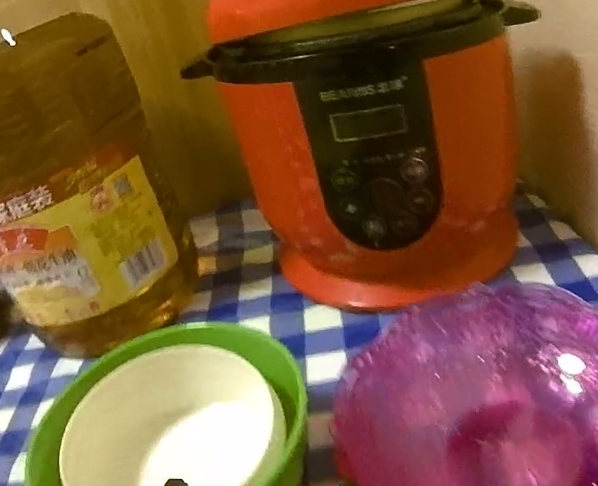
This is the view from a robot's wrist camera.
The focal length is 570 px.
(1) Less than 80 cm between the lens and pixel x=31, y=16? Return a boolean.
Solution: true
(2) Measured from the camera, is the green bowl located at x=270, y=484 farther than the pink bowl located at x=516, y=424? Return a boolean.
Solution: false
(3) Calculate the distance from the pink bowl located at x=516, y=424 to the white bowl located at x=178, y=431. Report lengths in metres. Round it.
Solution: Approximately 0.20 m.
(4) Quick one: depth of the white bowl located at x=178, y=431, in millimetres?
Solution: It's about 316 mm away.
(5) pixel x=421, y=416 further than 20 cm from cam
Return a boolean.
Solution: true
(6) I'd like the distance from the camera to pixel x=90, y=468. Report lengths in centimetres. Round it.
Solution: It's 28 cm away.
